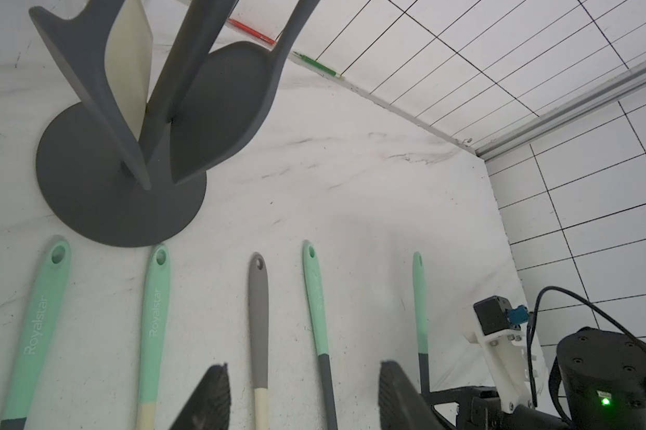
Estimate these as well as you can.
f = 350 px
Determine if the grey spoon-shaped utensil at <222, 111> is positioned left of the end effector. (Y/N)
Answer:
Y
Determine if the mint handle at <52, 276> is positioned left of the end effector. (Y/N)
Answer:
Y
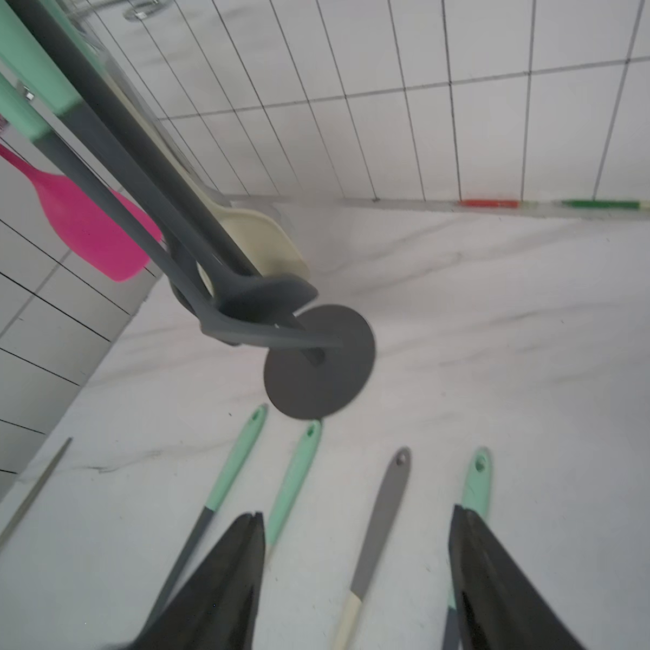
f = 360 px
Determine if the handle at <254, 425> is positioned left of the end effector. (Y/N)
Answer:
Y
Determine if the grey shaft at <394, 481> is positioned left of the end effector. (Y/N)
Answer:
N
